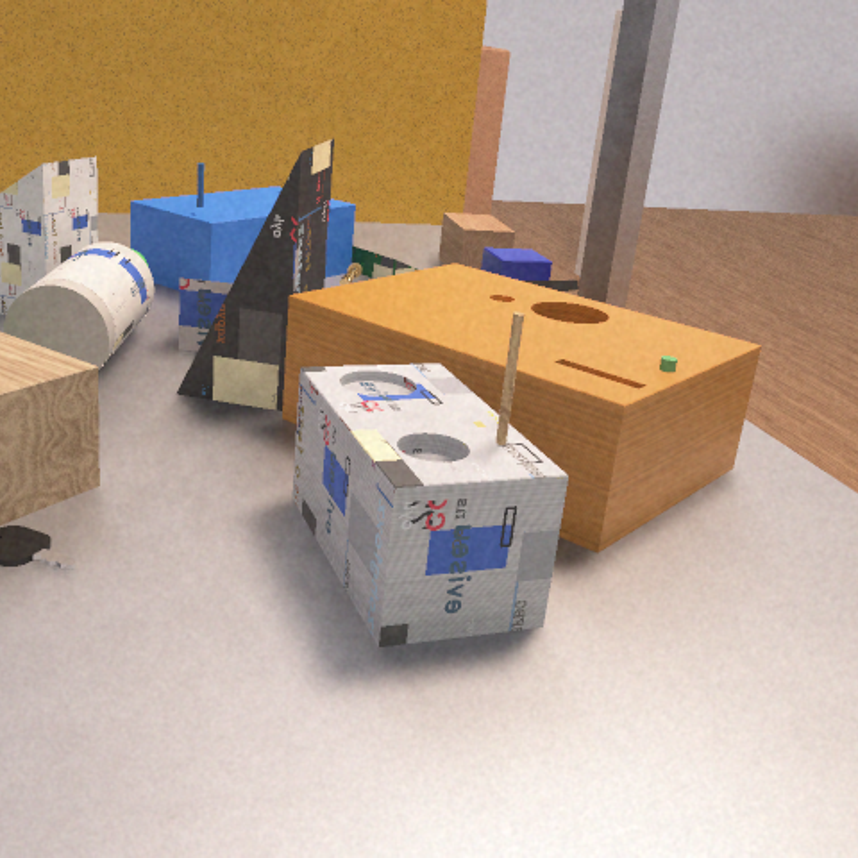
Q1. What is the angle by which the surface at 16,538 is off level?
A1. 0°.

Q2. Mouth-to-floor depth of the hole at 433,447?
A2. 0.3 inches.

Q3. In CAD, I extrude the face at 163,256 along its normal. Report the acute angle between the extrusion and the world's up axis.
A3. 90°.

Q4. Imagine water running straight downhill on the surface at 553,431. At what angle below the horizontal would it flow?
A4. 90°.

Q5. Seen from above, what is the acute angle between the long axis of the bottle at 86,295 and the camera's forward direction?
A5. 4°.

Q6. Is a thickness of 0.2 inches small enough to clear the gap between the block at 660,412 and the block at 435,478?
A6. Yes.

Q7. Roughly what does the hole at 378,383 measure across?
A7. 1.4 inches.

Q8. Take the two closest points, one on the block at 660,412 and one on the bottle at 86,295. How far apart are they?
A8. 4.2 inches.

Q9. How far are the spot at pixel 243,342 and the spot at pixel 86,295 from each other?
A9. 3.7 inches.

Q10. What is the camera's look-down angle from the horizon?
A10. 22°.

